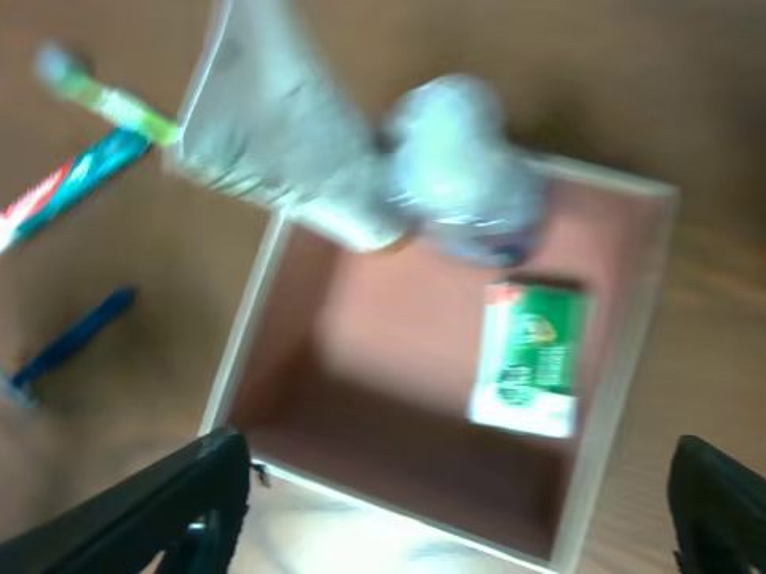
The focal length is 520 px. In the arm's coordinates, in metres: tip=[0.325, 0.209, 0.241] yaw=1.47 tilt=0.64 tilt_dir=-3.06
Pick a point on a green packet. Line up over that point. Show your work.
Green packet: at (524, 393)
Going straight down, the gripper lands at: (505, 416)
Error right in the image ≈ 0.012 m
Error up in the image ≈ 0.014 m
Image right, in the arm's axes = (cos(yaw), sin(yaw)) = (cos(1.47), sin(1.47)) = (0.101, 0.995)
Image up, in the arm's axes = (-sin(yaw), cos(yaw)) = (-0.995, 0.101)
Move = error right × image right + error up × image up = 0.012 × (0.101, 0.995) + 0.014 × (-0.995, 0.101) = (-0.013, 0.013) m
New position = tip + move = (0.325, 0.209) + (-0.013, 0.013) = (0.312, 0.222) m
Distance to move = √((-0.013)² + 0.013²) = 0.018 m
Already lined up (within 0.02 m)? 0.018 < 0.02, so yes
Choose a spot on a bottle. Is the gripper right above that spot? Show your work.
Bottle: at (466, 188)
Going straight down, the gripper lands at: (505, 416)
Error right in the image ≈ -0.010 m
Error up in the image ≈ 0.103 m
Image right, in the arm's axes = (cos(yaw), sin(yaw)) = (cos(1.47), sin(1.47)) = (0.101, 0.995)
Image up, in the arm's axes = (-sin(yaw), cos(yaw)) = (-0.995, 0.101)
Move = error right × image right + error up × image up = -0.010 × (0.101, 0.995) + 0.103 × (-0.995, 0.101) = (-0.103, 0.000) m
New position = tip + move = (0.325, 0.209) + (-0.103, 0.000) = (0.222, 0.209) m
Distance to move = √((-0.103)² + 0.000²) = 0.103 m
Lined up (within 0.02 m)? 0.103 ≥ 0.02, so no
